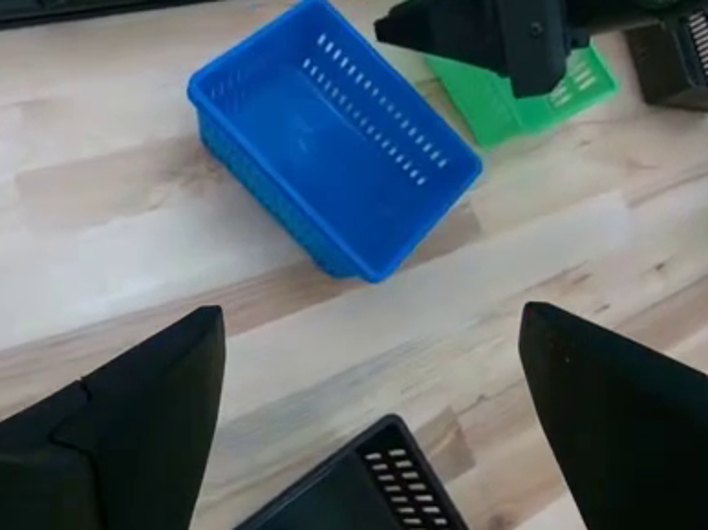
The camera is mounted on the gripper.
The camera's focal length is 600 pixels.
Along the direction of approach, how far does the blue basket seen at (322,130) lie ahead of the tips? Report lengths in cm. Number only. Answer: 31.9
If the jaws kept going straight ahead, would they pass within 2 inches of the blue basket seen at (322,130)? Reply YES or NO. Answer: YES
